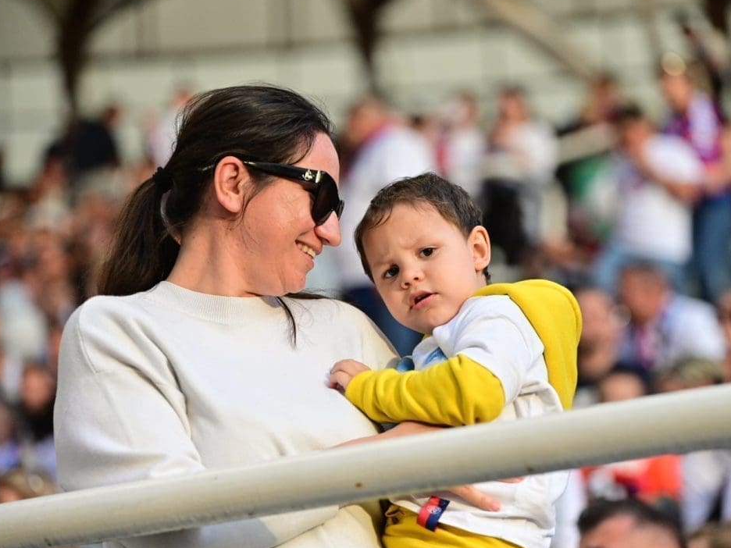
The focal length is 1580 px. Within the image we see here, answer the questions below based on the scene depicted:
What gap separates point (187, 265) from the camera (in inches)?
117

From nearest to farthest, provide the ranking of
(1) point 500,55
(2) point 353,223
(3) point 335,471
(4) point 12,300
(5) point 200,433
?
(3) point 335,471 → (5) point 200,433 → (2) point 353,223 → (4) point 12,300 → (1) point 500,55

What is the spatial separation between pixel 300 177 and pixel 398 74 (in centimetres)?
2244

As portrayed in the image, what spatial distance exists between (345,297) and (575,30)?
71.8ft

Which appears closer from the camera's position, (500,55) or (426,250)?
(426,250)

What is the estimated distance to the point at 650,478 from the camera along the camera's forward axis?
235 inches

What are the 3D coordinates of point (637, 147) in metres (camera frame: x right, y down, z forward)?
(1.64, -0.76, 9.51)

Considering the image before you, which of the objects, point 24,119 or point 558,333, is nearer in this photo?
point 558,333

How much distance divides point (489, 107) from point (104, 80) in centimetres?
826

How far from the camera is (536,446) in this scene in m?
2.00

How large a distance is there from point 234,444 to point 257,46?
80.3 feet

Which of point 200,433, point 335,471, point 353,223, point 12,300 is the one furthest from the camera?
point 12,300

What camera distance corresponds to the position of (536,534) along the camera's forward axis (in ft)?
8.89

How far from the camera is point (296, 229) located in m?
2.86

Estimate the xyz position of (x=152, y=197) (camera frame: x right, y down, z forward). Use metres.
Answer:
(-0.41, -0.15, 3.07)

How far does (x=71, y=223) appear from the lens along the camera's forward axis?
15.2 meters

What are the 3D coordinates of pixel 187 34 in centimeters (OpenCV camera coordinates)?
(-303, -408, 2708)

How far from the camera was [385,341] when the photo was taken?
3116 mm

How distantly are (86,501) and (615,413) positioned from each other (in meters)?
0.78

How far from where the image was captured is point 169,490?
220cm

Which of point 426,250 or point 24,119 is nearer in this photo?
point 426,250

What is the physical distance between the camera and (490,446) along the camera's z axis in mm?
2022

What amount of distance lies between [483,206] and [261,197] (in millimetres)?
7919
